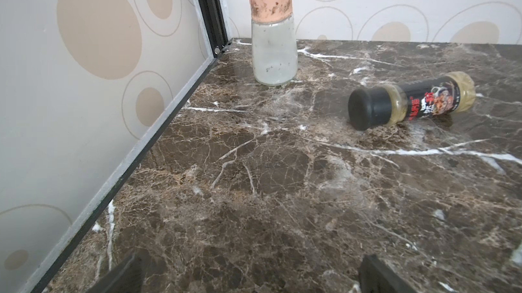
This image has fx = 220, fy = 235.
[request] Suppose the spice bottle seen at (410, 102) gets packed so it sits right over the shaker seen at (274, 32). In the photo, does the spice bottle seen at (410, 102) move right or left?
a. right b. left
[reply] b.
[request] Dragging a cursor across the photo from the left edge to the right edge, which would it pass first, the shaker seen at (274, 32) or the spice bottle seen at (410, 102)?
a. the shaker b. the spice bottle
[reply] a.
